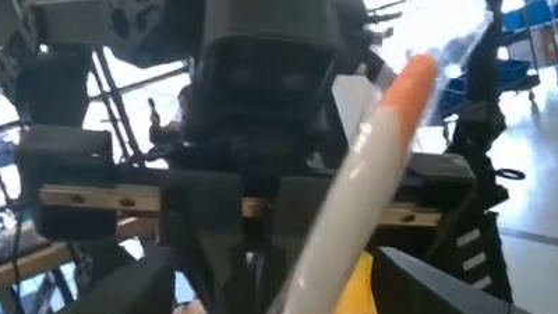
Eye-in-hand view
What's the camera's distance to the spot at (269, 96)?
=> ~179 millimeters
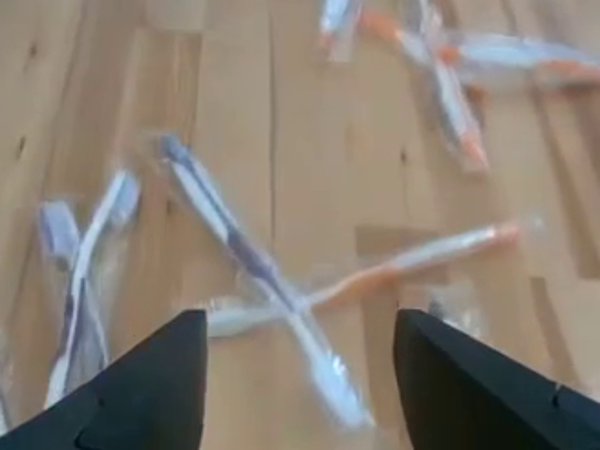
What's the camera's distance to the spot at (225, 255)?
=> ~294 millimeters
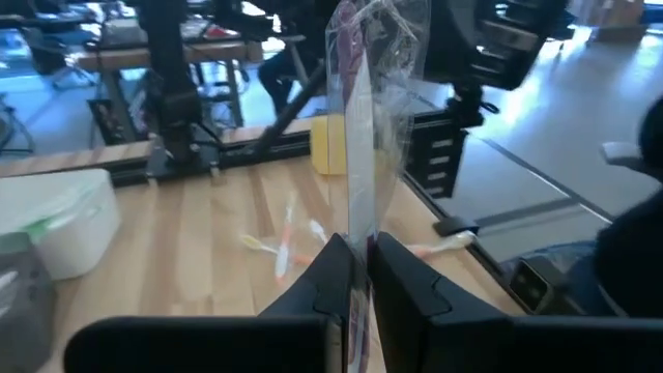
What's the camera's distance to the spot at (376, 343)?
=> ~327 millimeters
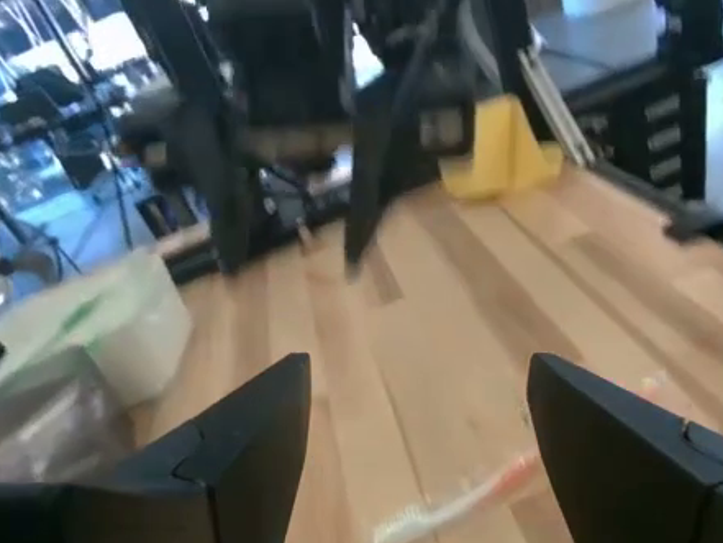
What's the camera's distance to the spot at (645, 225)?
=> ~443 millimeters
